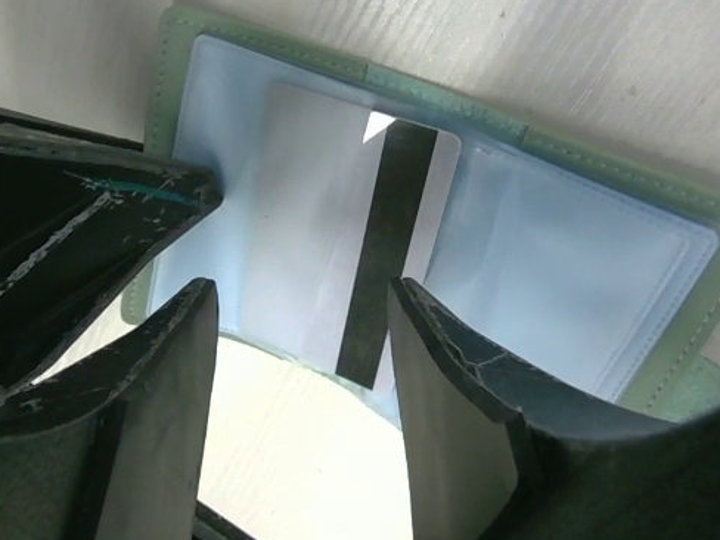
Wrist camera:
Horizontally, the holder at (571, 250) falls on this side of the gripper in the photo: right
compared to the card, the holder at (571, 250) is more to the right in this shot.
